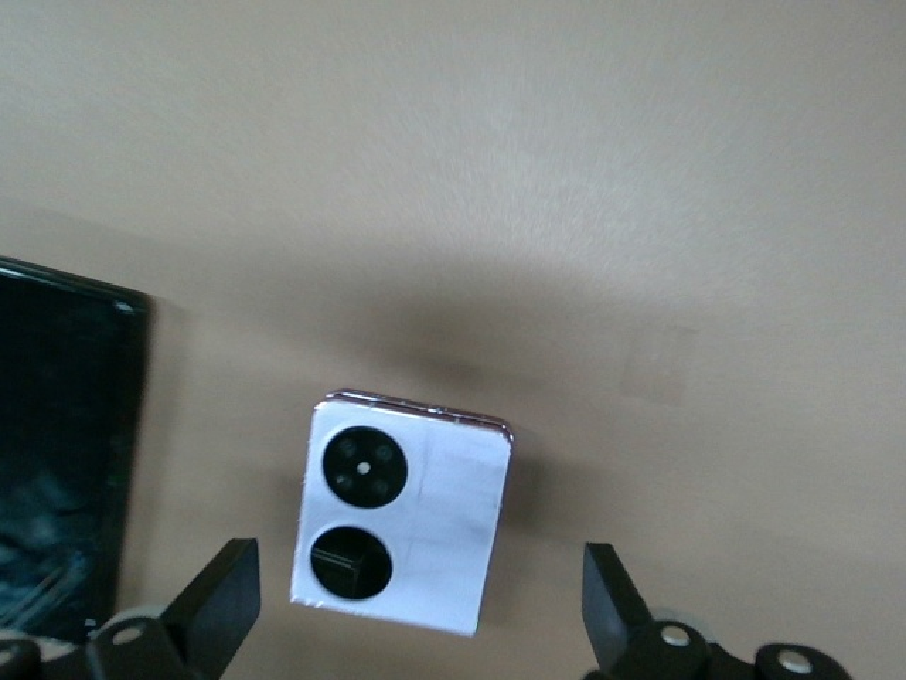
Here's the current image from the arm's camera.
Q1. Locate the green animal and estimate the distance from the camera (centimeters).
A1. I don't see the green animal anywhere in the frame.

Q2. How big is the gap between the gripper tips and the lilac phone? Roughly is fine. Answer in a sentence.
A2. The gap is 4 cm.

